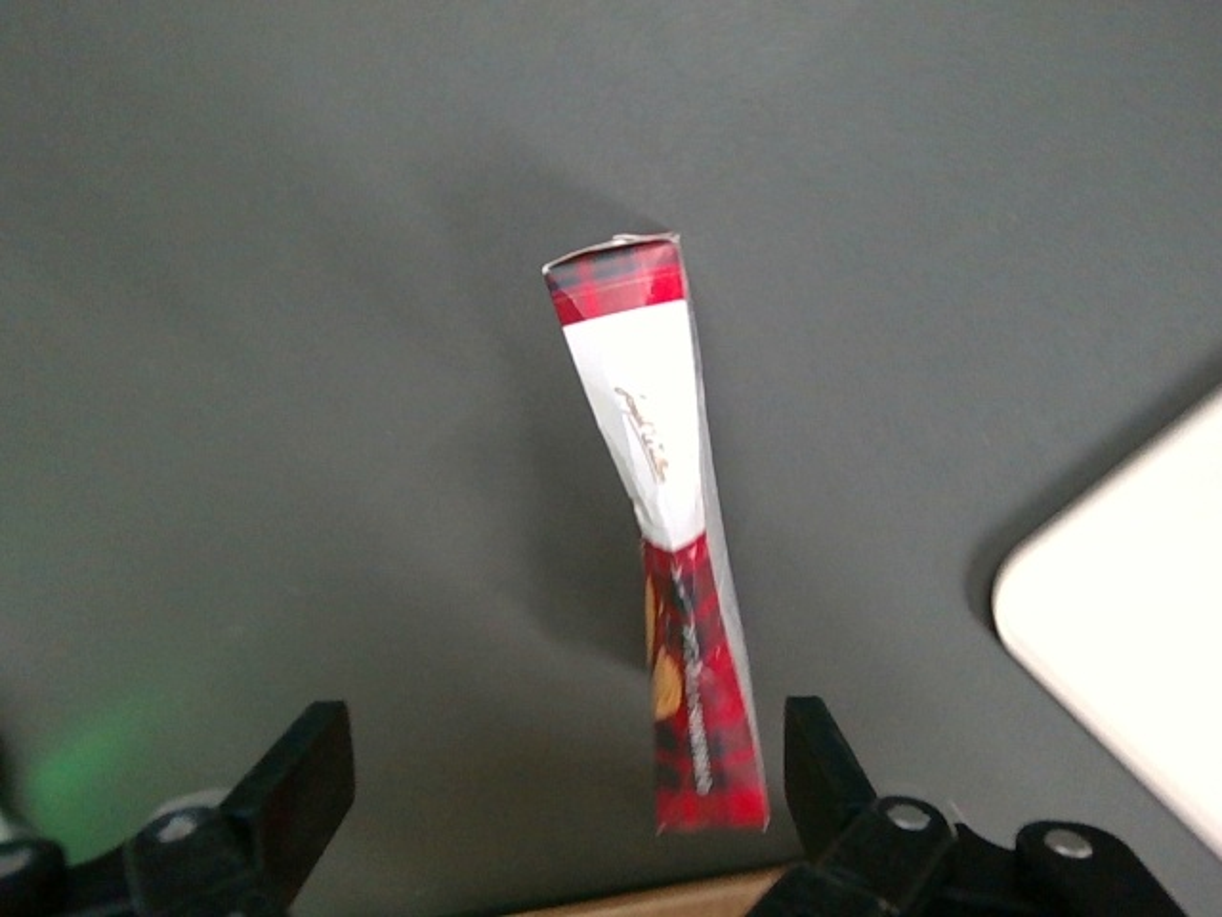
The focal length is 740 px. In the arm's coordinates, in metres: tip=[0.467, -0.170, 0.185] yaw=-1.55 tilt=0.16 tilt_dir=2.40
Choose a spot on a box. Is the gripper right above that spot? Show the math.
Box: at (659, 574)
Going straight down, the gripper lands at: (632, 472)
Gap right in the image ≈ 0.018 m
Gap up in the image ≈ -0.002 m
Image right, in the arm's axes = (cos(yaw), sin(yaw)) = (cos(-1.55), sin(-1.55)) = (0.021, -1.000)
Image up, in the arm's axes = (-sin(yaw), cos(yaw)) = (1.000, 0.021)
Move = gap right × image right + gap up × image up = 0.018 × (0.021, -1.000) + (-0.002) × (1.000, 0.021) = (-0.002, -0.018) m
Goal = tip + move = (0.467, -0.170) + (-0.002, -0.018) = (0.465, -0.188) m
Distance to move = √((-0.002)² + (-0.018)²) = 0.018 m
Lined up (within 0.02 m)? 0.018 < 0.02, so yes
